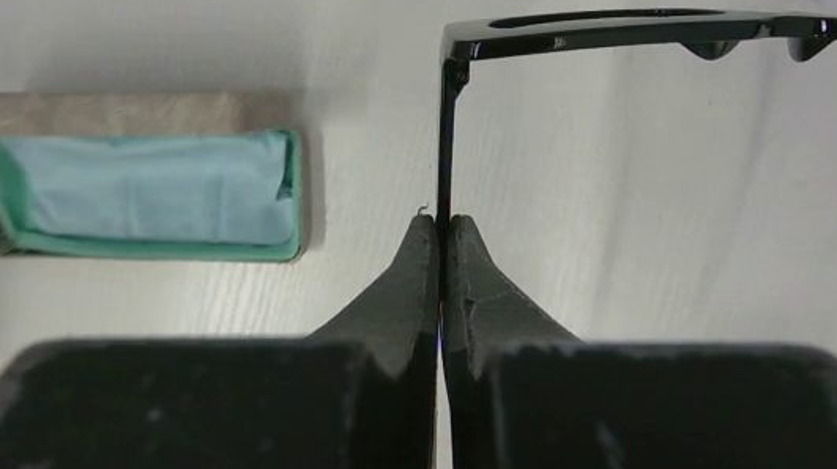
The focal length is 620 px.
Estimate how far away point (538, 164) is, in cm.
30.3
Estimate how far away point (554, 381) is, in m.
0.033
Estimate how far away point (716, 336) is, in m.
0.303
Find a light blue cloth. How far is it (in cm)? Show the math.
Pixel: (123, 188)
Edges: (28, 194), (288, 187)
Apparent span = sqrt((288 - 28)^2 + (194 - 187)^2) = 260 px
Physical span ≈ 13.7 cm
Distance = focal length * physical span / apparent span = 620 * 13.7 / 260 = 32.7 cm
